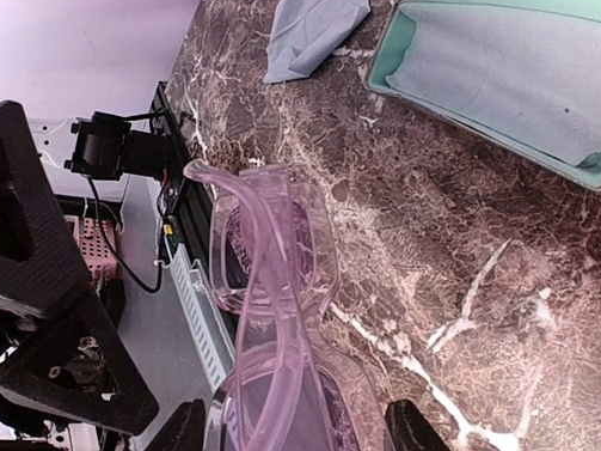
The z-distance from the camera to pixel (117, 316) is 730 mm.
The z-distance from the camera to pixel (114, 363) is 140 mm.
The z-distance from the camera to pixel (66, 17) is 538 mm.
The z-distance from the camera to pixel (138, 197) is 700 mm.
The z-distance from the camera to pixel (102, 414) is 125 mm.
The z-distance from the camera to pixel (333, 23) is 293 mm.
